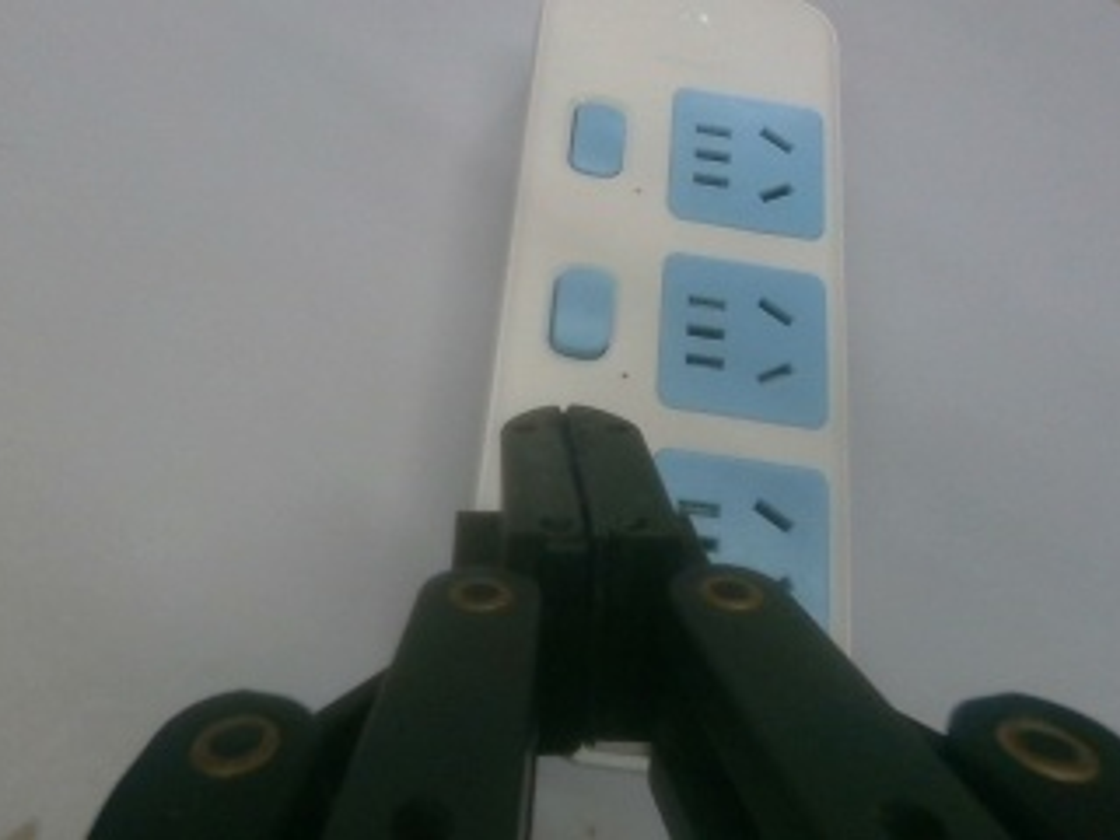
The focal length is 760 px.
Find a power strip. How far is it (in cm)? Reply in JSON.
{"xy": [673, 327], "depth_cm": 15.1}
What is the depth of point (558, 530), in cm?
8.1
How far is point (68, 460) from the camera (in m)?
0.162
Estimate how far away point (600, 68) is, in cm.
17.0
